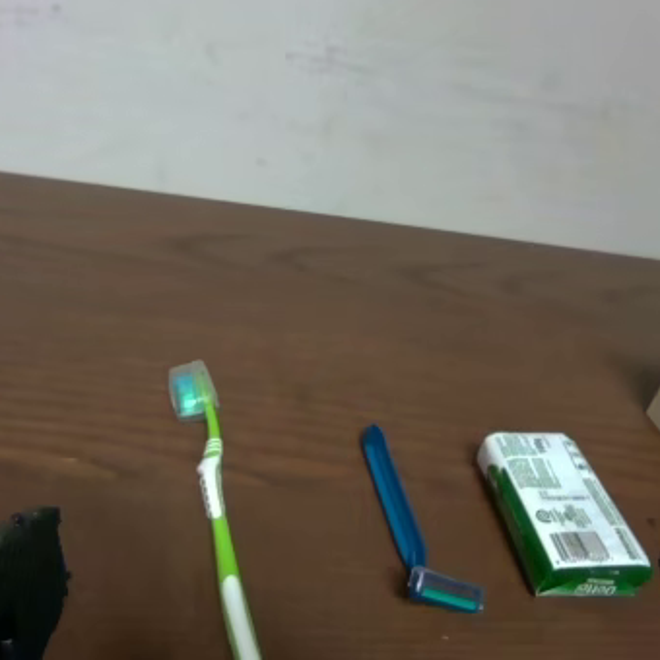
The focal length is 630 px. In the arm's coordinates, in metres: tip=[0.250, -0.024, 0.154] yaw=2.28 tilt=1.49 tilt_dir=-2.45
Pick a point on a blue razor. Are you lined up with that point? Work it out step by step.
Blue razor: at (396, 515)
Spot straight below the gripper: below the image
Error right in the image ≈ 0.059 m
Error up in the image ≈ 0.150 m
Image right, in the arm's axes = (cos(yaw), sin(yaw)) = (cos(2.28), sin(2.28)) = (-0.651, 0.759)
Image up, in the arm's axes = (-sin(yaw), cos(yaw)) = (-0.759, -0.651)
Move = error right · image right + error up · image up = 0.059 · (-0.651, 0.759) + 0.150 · (-0.759, -0.651) = (-0.152, -0.053) m
Target = tip + move = (0.250, -0.024) + (-0.152, -0.053) = (0.098, -0.077) m
Length of the move = √((-0.152)² + (-0.053)²) = 0.161 m
Lined up (within 0.02 m)? 0.161 ≥ 0.02, so no
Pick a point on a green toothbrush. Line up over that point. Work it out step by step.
Green toothbrush: at (216, 505)
Spot straight below the gripper: below the image
Error right in the image ≈ -0.028 m
Error up in the image ≈ 0.140 m
Image right, in the arm's axes = (cos(yaw), sin(yaw)) = (cos(2.28), sin(2.28)) = (-0.651, 0.759)
Image up, in the arm's axes = (-sin(yaw), cos(yaw)) = (-0.759, -0.651)
Move = error right · image right + error up · image up = -0.028 · (-0.651, 0.759) + 0.140 · (-0.759, -0.651) = (-0.088, -0.112) m
Target = tip + move = (0.250, -0.024) + (-0.088, -0.112) = (0.162, -0.136) m
Length of the move = √((-0.088)² + (-0.112)²) = 0.142 m
Lined up to begin with (within 0.02 m)? 0.142 ≥ 0.02, so no
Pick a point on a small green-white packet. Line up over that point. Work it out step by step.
Small green-white packet: at (561, 515)
Spot straight below the gripper: below the image
Error right in the image ≈ 0.135 m
Error up in the image ≈ 0.145 m
Image right, in the arm's axes = (cos(yaw), sin(yaw)) = (cos(2.28), sin(2.28)) = (-0.651, 0.759)
Image up, in the arm's axes = (-sin(yaw), cos(yaw)) = (-0.759, -0.651)
Move = error right · image right + error up · image up = 0.135 · (-0.651, 0.759) + 0.145 · (-0.759, -0.651) = (-0.198, 0.008) m
Target = tip + move = (0.250, -0.024) + (-0.198, 0.008) = (0.052, -0.016) m
Length of the move = √((-0.198)² + 0.008²) = 0.198 m
Lined up to begin with (within 0.02 m)? 0.198 ≥ 0.02, so no
